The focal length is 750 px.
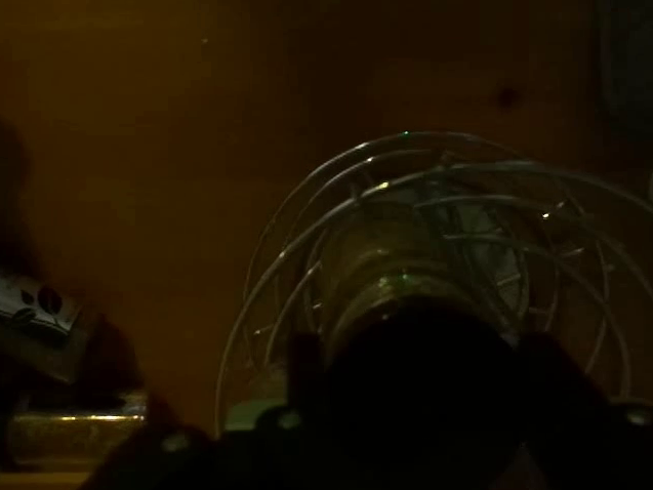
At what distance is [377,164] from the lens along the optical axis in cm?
39.9

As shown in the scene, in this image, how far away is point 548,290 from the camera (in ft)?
1.36

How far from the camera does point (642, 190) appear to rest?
409mm

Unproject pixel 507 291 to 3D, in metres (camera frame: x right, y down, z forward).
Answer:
(0.095, 0.025, 0.401)

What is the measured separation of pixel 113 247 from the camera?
0.41 m

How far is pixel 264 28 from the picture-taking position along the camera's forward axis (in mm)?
382

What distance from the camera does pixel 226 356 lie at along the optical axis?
395 millimetres

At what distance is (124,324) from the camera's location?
42.1 cm

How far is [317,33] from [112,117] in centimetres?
11.4

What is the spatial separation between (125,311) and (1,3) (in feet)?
0.56

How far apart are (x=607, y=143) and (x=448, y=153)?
3.33 inches

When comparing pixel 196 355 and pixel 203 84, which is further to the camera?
pixel 196 355

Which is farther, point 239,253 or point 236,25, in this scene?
point 239,253

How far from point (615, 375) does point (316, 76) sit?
0.773 feet

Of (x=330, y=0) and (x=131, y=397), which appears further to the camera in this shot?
(x=131, y=397)

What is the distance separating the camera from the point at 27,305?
0.38 metres

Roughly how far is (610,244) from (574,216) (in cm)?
2.7

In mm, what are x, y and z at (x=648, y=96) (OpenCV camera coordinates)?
(160, -74, 390)

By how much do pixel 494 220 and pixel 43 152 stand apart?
0.24m

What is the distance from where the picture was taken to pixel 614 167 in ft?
1.33

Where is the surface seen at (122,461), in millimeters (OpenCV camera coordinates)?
(-31, 33, 111)
